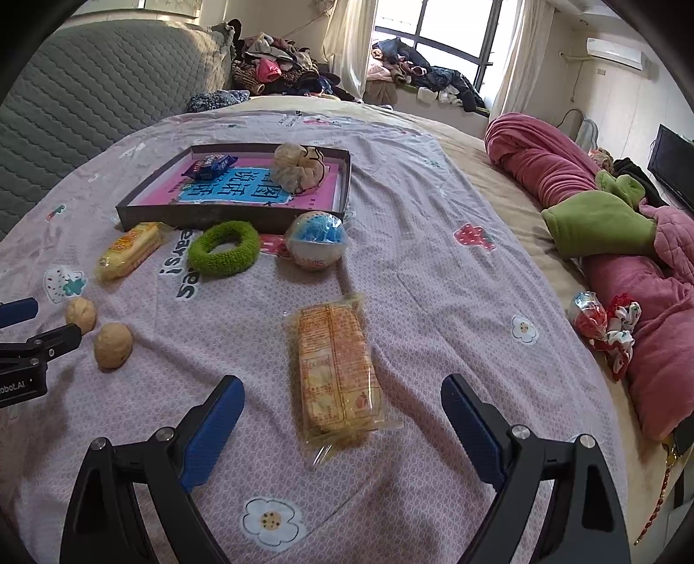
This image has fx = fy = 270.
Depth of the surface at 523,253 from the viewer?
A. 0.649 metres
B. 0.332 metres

B

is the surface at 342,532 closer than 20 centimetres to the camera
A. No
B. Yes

B

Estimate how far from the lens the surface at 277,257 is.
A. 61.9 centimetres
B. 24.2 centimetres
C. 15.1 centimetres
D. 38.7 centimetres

B

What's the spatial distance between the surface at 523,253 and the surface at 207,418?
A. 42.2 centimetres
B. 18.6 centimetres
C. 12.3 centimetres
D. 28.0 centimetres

A

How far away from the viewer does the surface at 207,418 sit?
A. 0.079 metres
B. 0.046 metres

A

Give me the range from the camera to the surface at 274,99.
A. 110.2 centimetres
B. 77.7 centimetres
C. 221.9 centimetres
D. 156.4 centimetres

A

